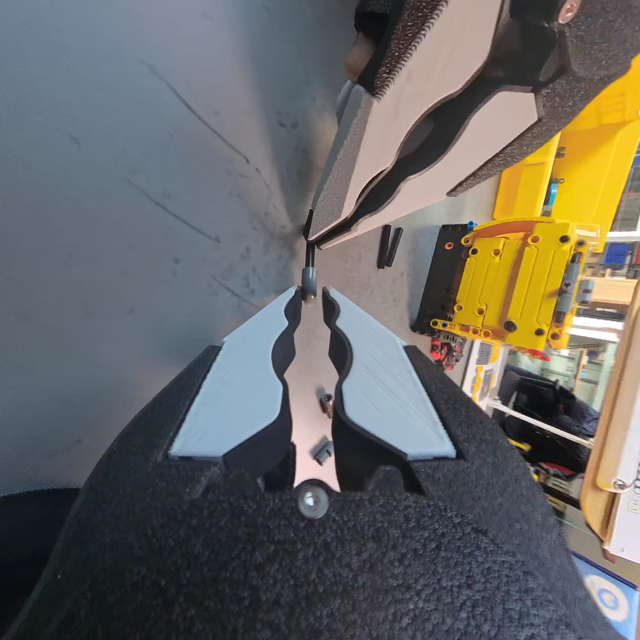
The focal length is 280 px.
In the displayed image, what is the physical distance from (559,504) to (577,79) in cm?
334.9

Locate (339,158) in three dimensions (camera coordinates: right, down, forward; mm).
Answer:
(8, -64, 112)

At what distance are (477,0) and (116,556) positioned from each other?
15.5 centimetres

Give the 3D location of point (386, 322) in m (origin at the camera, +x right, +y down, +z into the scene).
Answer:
(0.054, 0.001, 0.230)

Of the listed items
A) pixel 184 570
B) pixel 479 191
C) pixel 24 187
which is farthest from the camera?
pixel 479 191

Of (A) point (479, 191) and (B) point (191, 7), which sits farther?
(A) point (479, 191)

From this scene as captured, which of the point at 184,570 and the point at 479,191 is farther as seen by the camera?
the point at 479,191

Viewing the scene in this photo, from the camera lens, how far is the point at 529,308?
0.20 m

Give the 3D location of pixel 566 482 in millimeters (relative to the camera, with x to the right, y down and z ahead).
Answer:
(1663, 1096, 1956)

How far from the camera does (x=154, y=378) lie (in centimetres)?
11.2

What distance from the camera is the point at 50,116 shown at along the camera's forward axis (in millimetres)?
78

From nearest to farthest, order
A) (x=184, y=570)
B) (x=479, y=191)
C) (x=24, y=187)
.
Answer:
(x=184, y=570)
(x=24, y=187)
(x=479, y=191)

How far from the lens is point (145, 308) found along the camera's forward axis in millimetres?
105

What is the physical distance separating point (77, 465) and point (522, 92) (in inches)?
8.21

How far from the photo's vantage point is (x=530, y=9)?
0.09 metres

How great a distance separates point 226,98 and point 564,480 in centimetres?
266.2

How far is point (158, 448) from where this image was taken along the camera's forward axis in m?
0.06

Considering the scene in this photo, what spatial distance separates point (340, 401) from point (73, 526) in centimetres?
5.8

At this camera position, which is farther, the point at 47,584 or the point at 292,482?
the point at 292,482

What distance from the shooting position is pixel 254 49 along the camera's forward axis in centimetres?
11.5

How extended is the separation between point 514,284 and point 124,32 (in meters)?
0.25

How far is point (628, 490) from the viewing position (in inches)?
12.29

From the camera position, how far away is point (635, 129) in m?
0.45
